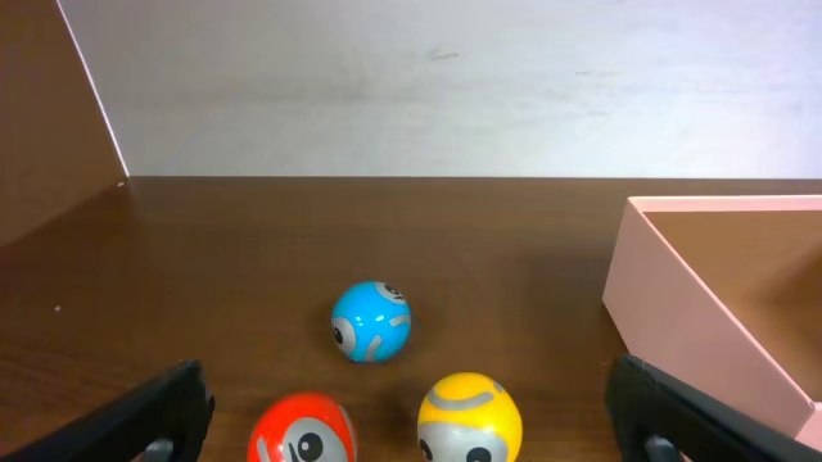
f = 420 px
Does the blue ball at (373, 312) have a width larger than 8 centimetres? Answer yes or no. No
